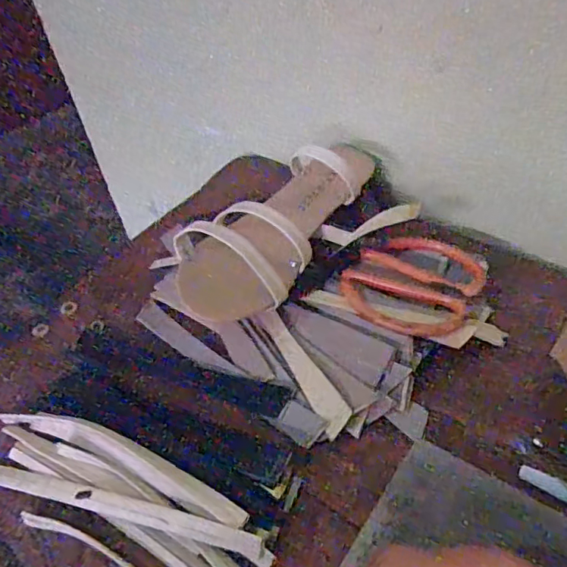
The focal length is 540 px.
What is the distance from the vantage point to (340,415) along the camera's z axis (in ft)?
1.136

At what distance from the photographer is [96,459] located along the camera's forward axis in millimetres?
327

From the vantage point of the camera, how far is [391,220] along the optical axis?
424mm

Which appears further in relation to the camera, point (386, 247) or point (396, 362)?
point (386, 247)

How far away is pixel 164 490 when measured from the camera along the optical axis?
319mm

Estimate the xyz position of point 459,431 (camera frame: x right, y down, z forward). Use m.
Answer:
(0.113, 0.095, 0.347)

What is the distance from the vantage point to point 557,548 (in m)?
0.294

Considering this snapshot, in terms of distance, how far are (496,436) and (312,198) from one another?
0.769ft

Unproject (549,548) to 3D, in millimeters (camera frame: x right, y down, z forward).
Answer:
(145, 145, 295)

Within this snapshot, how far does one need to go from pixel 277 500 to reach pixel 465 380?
148mm

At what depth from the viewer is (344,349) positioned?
1.216ft

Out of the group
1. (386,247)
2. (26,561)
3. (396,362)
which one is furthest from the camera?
(386,247)

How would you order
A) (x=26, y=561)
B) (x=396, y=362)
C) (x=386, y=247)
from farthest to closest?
1. (x=386, y=247)
2. (x=396, y=362)
3. (x=26, y=561)

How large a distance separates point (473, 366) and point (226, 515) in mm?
188

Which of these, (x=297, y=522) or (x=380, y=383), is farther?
(x=380, y=383)

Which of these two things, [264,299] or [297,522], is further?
[264,299]

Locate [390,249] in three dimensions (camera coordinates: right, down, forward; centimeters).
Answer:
(8.6, -2.8, 43.1)

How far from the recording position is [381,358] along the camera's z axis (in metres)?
0.362

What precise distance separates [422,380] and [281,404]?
96 millimetres

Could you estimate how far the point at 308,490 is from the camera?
1.071 ft

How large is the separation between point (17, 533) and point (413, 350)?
0.876 ft

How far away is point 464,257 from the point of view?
412mm

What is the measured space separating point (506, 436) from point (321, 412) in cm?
11.8
